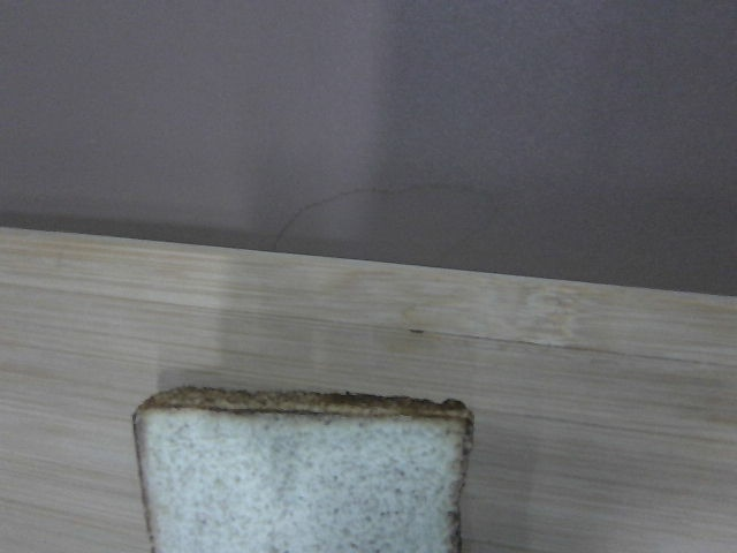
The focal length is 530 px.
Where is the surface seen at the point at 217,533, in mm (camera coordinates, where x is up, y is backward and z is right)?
(-86, -176, -51)

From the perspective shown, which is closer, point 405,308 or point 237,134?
point 405,308

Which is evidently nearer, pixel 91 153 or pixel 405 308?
pixel 405 308

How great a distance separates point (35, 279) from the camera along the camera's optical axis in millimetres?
193

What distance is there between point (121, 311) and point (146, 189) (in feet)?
0.152

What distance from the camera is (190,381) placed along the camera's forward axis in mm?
186

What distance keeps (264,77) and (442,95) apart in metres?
0.062

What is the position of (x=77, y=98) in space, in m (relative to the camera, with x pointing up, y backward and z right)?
(0.066, -0.200, -0.110)

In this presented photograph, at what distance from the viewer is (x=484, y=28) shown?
0.552 ft

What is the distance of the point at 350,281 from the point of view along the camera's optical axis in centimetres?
17.0

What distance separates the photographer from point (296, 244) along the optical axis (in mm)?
190

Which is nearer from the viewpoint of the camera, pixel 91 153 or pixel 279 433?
pixel 279 433

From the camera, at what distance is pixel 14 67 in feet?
0.668

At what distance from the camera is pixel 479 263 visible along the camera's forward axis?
7.01 inches

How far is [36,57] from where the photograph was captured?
0.659 feet

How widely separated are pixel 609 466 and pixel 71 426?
18.8 cm

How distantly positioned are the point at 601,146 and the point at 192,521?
17.9 centimetres

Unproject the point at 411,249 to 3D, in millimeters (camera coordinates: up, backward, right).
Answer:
(9, -182, 14)

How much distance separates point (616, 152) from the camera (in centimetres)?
16.5

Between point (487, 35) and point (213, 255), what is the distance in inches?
4.48

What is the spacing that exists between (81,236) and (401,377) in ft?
0.406
